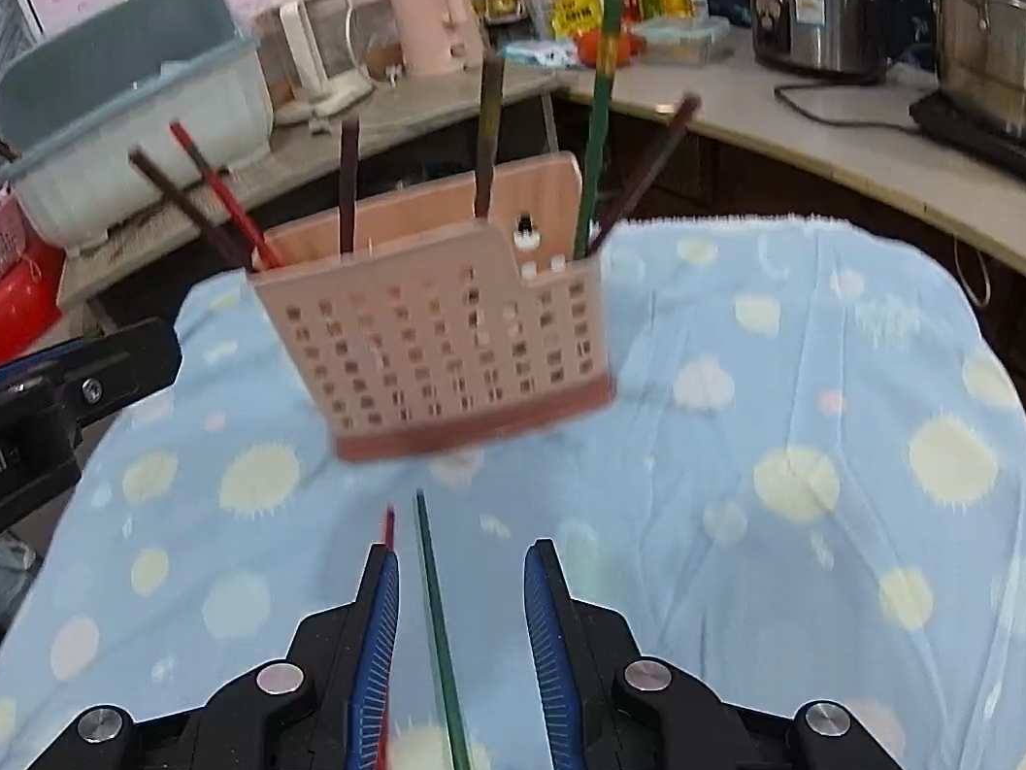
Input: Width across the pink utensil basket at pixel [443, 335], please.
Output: 17.9 centimetres
